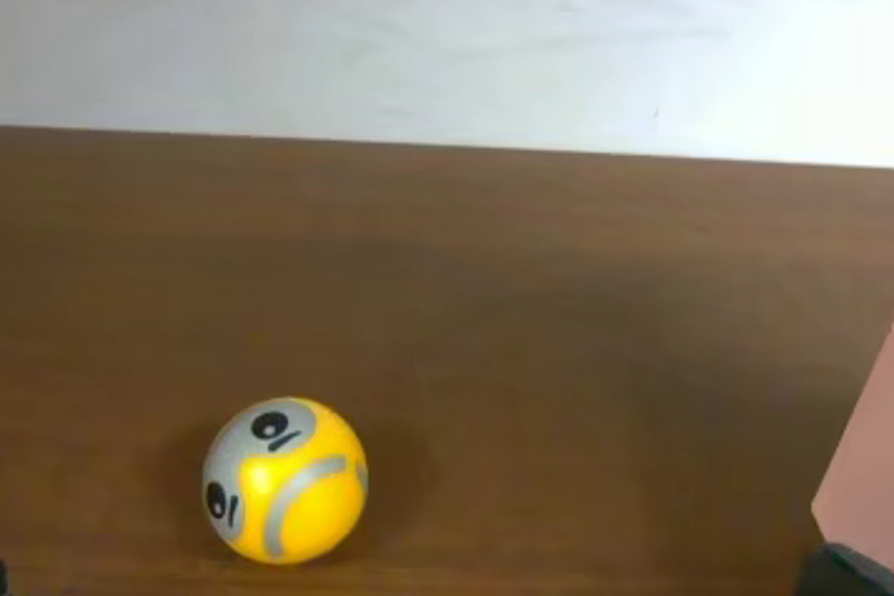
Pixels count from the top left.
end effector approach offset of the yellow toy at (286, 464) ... 15.1 cm
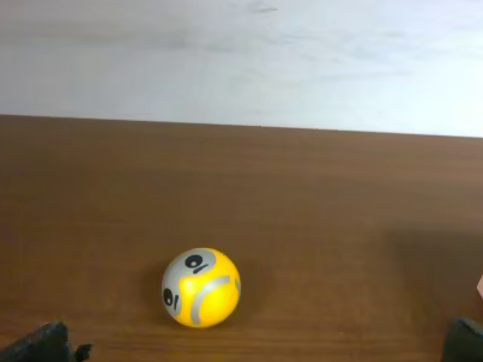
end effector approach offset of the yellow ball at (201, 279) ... 14.7 cm
